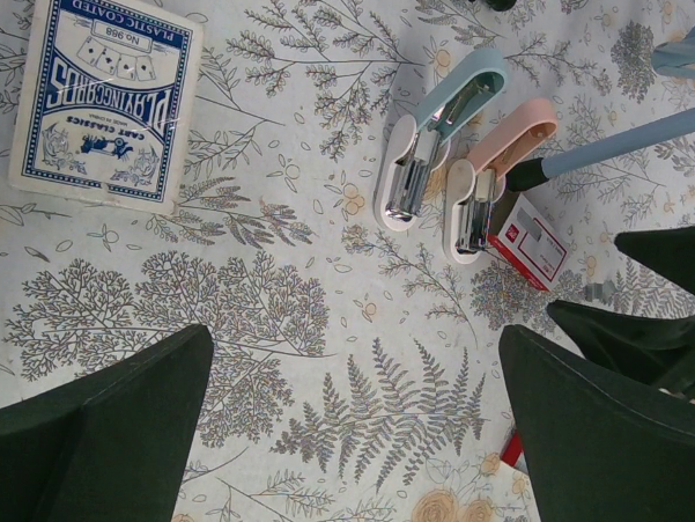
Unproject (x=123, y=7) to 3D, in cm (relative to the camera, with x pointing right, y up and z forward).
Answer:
(-9.6, 10.8, 21.6)

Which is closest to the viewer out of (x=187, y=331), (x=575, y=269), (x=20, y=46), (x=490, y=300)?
(x=187, y=331)

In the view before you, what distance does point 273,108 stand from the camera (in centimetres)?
26.8

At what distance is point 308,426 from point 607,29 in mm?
367

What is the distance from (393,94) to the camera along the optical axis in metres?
0.30

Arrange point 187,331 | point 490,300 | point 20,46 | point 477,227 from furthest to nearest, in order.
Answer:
point 490,300 → point 477,227 → point 20,46 → point 187,331

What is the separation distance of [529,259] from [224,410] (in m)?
0.22

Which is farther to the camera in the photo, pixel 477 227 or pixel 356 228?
pixel 477 227

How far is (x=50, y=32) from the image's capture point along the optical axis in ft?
0.67

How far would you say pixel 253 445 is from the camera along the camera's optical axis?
27.8 centimetres

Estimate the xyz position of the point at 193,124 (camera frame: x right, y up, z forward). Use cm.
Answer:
(-7.6, 6.8, 25.1)

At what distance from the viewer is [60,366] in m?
0.23

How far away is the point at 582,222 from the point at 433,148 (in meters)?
0.17

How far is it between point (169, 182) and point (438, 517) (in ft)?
0.93

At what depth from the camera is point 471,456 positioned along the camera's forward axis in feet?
1.15

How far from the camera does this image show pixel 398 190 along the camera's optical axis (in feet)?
0.96

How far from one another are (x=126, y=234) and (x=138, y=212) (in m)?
0.01

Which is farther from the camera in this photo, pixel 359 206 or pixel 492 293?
pixel 492 293

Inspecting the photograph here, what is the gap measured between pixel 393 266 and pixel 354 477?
0.440 ft

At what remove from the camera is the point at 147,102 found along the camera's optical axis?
0.732 feet

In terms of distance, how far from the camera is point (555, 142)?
0.36m

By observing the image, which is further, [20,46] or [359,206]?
[359,206]

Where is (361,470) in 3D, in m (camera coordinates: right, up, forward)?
(0.009, -0.132, 0.311)
